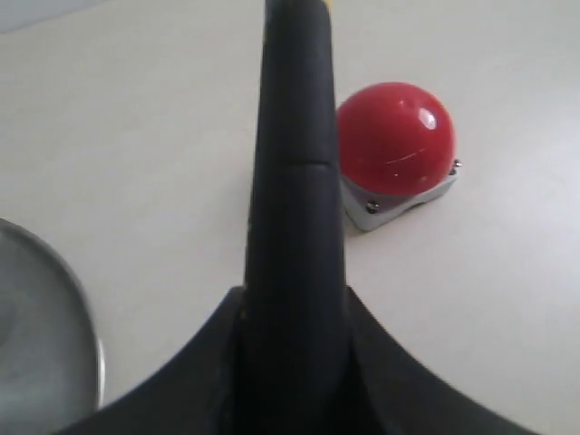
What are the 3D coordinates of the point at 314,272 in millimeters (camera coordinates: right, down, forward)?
(5, 15, 86)

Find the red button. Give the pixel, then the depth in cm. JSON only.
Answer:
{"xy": [394, 136], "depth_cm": 29.4}

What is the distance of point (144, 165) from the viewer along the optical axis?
34.7 centimetres

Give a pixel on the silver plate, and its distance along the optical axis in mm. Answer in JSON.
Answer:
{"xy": [45, 344], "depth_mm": 269}

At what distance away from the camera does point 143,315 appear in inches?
11.29

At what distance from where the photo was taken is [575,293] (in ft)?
1.031

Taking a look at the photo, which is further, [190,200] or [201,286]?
[190,200]

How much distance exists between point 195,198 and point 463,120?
0.789 ft

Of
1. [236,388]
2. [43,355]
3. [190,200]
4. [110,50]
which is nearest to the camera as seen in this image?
[236,388]

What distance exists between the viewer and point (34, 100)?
37.5 cm

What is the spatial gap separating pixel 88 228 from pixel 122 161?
60mm

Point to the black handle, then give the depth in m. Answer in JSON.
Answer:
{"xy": [294, 181], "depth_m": 0.094}

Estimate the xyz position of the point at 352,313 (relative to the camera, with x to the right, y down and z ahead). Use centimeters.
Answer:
(1.3, 2.4, 9.5)

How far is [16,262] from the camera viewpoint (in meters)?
0.293

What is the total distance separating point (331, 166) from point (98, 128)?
0.314m

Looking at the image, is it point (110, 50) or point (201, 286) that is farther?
point (110, 50)

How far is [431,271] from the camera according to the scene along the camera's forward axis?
0.316 metres

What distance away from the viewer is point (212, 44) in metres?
0.422

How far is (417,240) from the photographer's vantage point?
328mm
